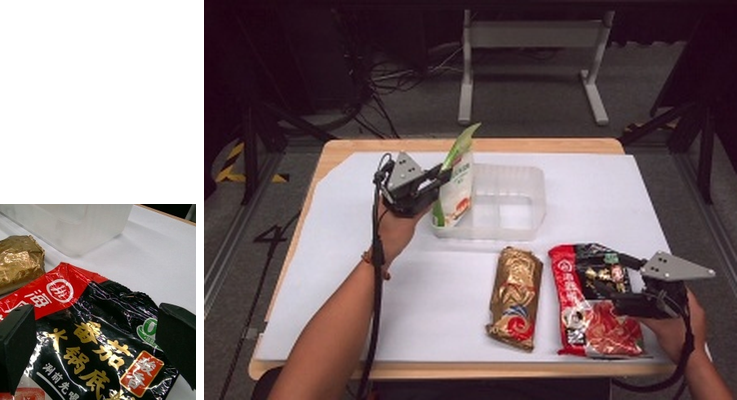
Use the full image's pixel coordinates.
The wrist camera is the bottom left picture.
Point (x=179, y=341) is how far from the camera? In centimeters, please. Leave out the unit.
8.3

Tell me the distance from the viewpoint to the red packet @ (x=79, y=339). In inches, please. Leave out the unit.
5.3

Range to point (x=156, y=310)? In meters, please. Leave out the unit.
0.158

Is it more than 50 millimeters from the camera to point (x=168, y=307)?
yes

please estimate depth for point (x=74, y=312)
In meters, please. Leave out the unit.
0.154

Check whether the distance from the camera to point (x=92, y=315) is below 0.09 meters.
no

